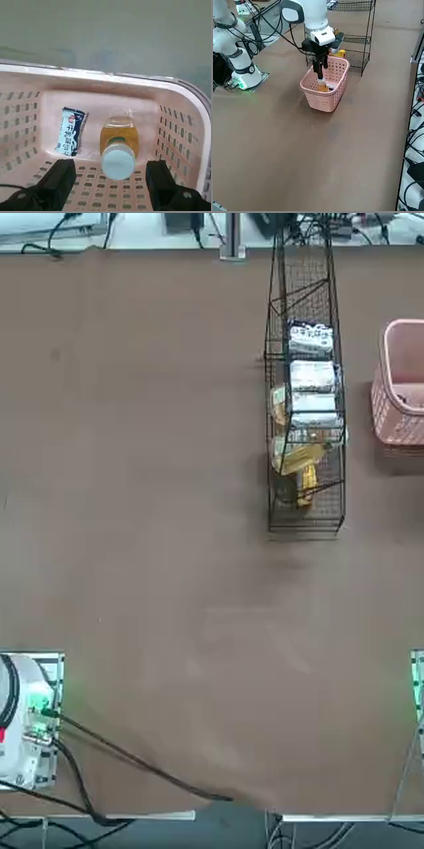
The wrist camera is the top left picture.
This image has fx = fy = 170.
(1) From end to end, how long is the packet at (69, 137)? Give it in inches.
Solution: 3.5
(2) Using depth, how far is the bottle at (118, 140) from the pink basket at (200, 104)? Give it in inches.
Solution: 4.2
(3) Range to the packet at (69, 137)? Give it in inches.
Solution: 13.1
(4) Can I get the width of the packet at (69, 137)? Give it in inches.
Solution: 1.6
(5) What's the camera depth reading for the bottle at (118, 140)? Give it in inches.
Solution: 8.8
